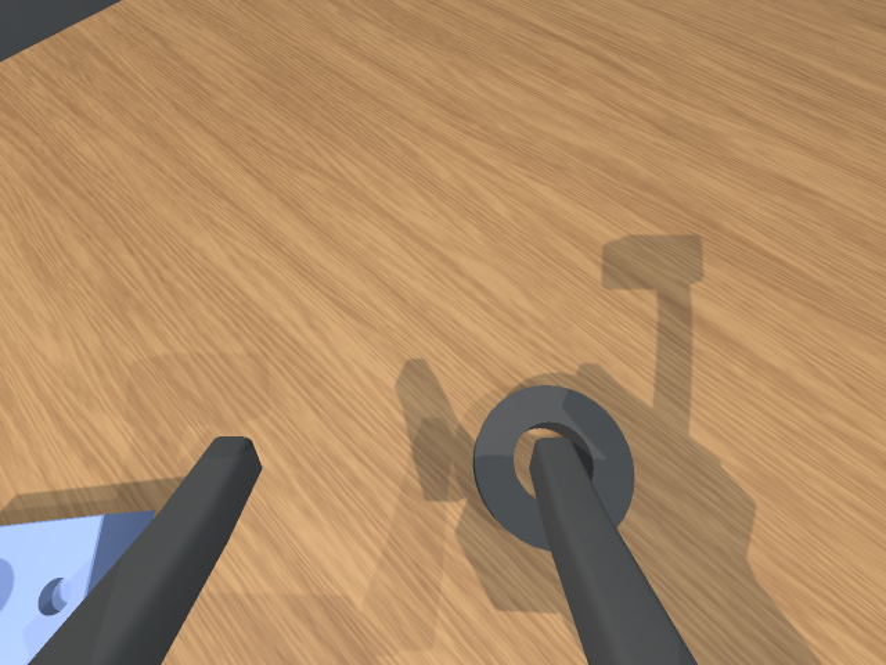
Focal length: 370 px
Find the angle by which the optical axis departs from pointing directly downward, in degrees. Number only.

22

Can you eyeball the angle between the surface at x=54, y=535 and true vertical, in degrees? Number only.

90

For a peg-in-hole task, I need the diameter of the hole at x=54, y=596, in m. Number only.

0.01

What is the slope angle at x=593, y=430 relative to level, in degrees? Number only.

0

